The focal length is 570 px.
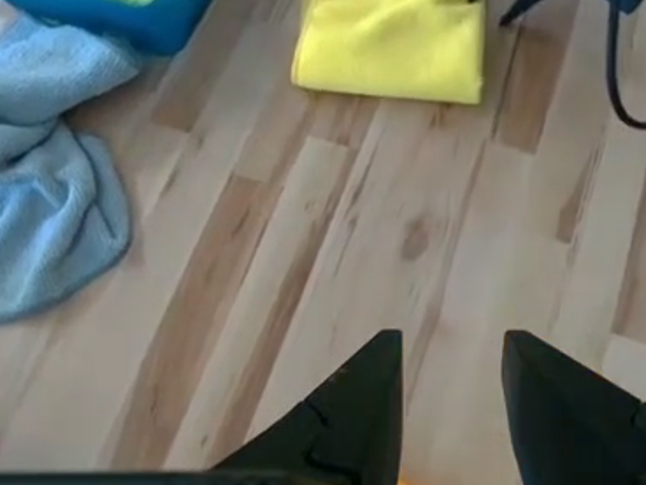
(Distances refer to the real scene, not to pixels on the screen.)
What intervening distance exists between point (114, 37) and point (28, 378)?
265 millimetres

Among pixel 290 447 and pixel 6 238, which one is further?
pixel 6 238

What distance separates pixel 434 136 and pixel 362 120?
5.9 centimetres

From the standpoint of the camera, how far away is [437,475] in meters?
0.365

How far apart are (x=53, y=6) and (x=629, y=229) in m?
0.479

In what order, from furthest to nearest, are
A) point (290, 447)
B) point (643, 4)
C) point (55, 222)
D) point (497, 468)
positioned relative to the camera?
1. point (643, 4)
2. point (55, 222)
3. point (497, 468)
4. point (290, 447)

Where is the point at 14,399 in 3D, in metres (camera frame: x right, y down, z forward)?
(-0.207, 0.107, 0.416)

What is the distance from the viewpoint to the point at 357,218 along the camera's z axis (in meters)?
0.430

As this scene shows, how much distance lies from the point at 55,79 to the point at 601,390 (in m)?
0.453

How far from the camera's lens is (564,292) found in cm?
39.3

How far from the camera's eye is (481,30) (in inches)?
17.58

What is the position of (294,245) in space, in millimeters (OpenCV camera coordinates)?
(-20, 2, 430)

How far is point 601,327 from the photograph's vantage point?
381 millimetres

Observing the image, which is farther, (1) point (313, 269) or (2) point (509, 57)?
(2) point (509, 57)

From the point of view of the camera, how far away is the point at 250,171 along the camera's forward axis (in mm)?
453

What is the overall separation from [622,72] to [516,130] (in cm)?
10.8

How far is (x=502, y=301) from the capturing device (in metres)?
0.396

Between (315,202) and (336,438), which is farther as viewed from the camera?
(315,202)

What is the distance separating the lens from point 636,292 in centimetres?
38.6

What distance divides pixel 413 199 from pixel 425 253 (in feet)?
0.146

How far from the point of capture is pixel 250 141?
462mm

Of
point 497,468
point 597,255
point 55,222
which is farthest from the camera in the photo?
point 55,222

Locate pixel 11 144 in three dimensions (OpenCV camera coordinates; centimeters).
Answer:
(-21.5, -6.8, 43.5)
